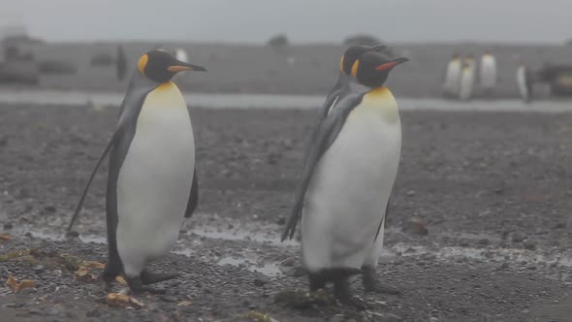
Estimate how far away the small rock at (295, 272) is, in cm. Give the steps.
Endpoints: (286, 273), (305, 272)
Actual span ≈ 12.0 cm
Span in the image = √((305 - 286)² + (273 - 272)²) = 19 px
Focal length ≈ 1670 px
Depth = focal length · actual span / span in the image = 1670 · 12.0 / 19 = 1054.7 cm
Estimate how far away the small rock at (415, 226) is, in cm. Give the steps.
Endpoints: (404, 227), (428, 227)
Actual span ≈ 18.5 cm
Span in the image = 428 - 404 = 24 px
Depth = focal length · actual span / span in the image = 1670 · 18.5 / 24 = 1287.3 cm
